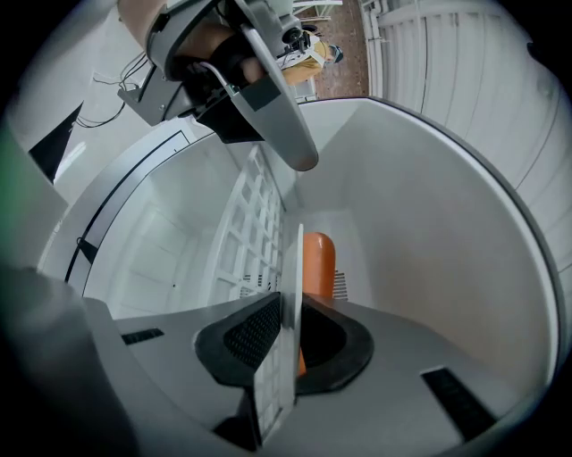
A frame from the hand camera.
Where along the depth axis is the surface at (313,116), counting from the camera? Don't use digits. fourteen centimetres
The surface at (214,142) vs the surface at (192,171): is the first one nearer the camera? (yes/no) yes
From where this photo was taken, how far away is the surface at (317,110)? Don't use digits. fourteen centimetres
Need the farther of the surface at (244,138) and the surface at (358,117) from the camera. the surface at (358,117)
Give me the depth of the surface at (217,158). Don't use digits. eighteen centimetres
